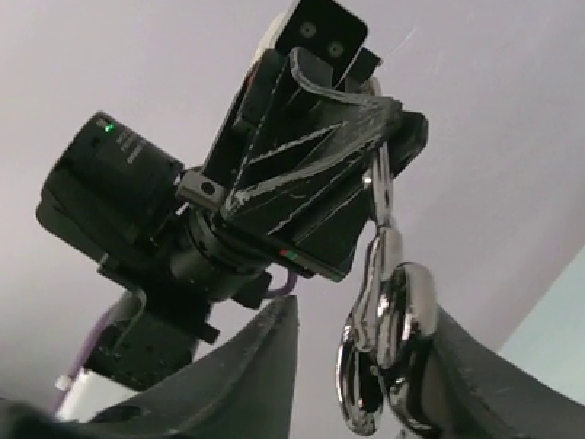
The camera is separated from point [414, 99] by 68.6cm.
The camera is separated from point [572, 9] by 64.9cm.
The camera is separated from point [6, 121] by 69.8cm.
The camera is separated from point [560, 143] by 70.1cm.
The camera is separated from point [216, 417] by 7.3cm.
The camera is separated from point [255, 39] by 66.5cm.
